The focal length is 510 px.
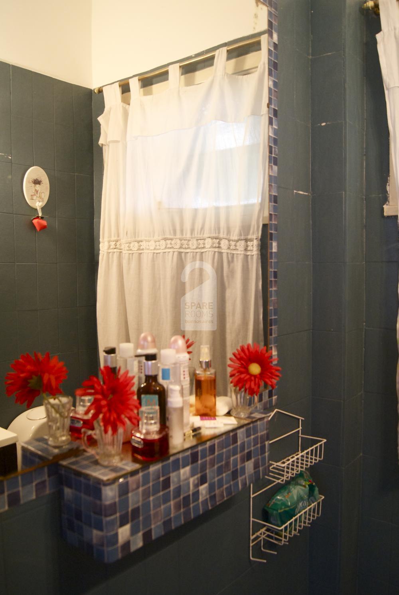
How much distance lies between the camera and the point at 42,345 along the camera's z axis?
40.5 inches

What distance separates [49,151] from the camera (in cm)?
101

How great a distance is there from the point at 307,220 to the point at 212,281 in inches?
22.1

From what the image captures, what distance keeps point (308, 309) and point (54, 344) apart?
1.06 meters

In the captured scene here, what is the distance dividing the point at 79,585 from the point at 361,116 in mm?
1723

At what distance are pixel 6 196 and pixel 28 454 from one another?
508 millimetres

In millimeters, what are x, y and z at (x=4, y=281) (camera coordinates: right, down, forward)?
(-366, -30, 954)

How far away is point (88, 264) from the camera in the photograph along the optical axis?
111cm

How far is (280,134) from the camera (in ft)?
5.45

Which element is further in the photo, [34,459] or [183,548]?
[183,548]

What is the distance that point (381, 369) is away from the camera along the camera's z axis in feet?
6.22

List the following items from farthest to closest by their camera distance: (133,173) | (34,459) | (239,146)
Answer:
1. (239,146)
2. (133,173)
3. (34,459)

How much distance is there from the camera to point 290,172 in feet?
5.65

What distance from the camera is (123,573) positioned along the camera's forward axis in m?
1.16

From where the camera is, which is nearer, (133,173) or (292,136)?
(133,173)

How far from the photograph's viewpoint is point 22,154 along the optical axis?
968 millimetres

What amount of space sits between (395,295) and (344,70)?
81cm

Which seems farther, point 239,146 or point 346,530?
point 346,530

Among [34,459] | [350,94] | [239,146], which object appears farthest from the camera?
[350,94]

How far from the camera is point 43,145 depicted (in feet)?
3.28

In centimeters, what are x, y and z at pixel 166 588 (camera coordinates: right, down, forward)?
(-8, 74, 128)

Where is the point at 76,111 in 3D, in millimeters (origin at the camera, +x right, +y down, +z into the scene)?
(-255, -388, 1054)

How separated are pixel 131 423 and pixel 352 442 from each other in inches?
44.1
